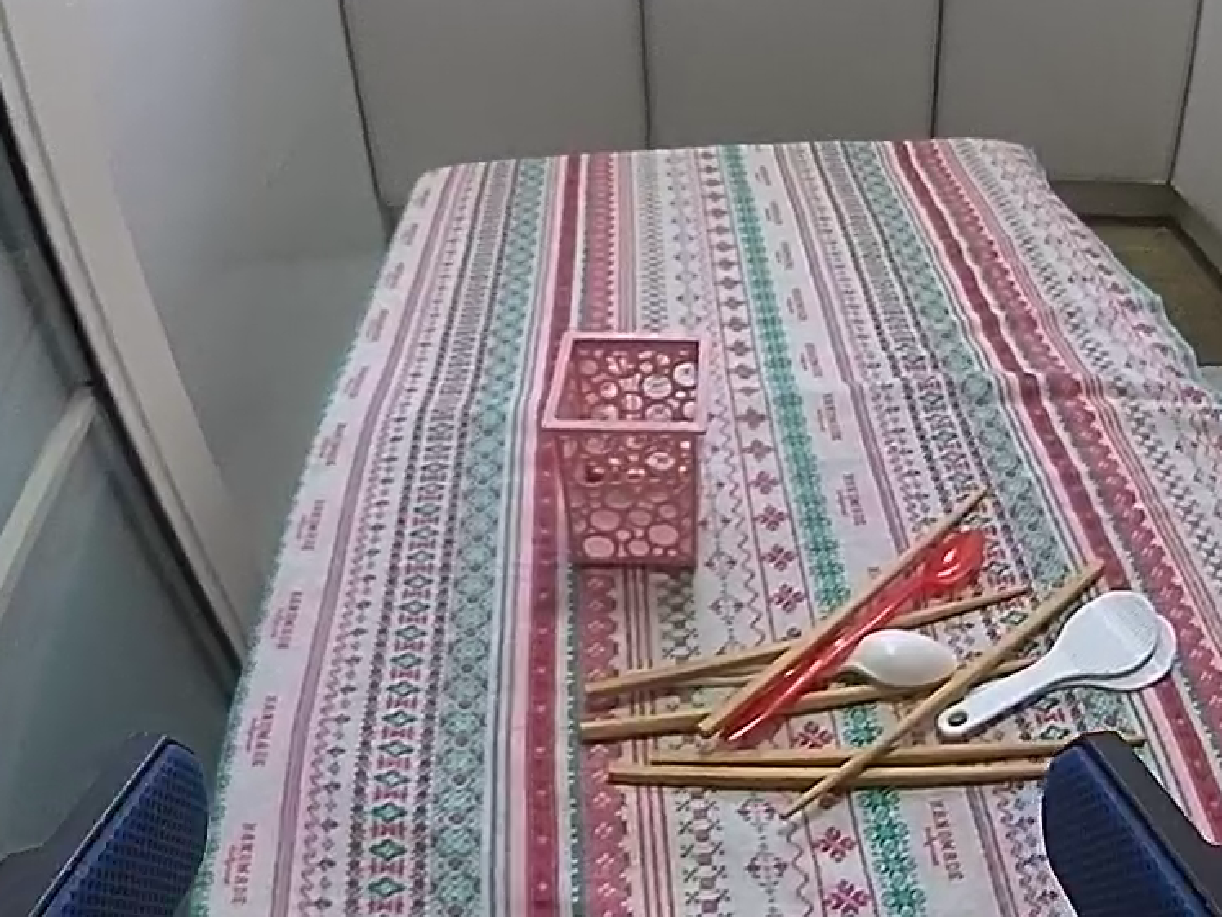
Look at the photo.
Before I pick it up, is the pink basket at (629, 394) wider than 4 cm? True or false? True.
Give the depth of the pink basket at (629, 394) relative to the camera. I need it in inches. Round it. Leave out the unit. 21
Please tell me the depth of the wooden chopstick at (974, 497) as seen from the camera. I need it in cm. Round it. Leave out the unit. 56
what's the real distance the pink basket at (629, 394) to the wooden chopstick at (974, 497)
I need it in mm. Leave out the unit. 208
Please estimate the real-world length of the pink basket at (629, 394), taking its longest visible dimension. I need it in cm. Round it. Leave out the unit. 12
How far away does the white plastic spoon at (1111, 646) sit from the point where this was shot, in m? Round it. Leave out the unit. 0.47
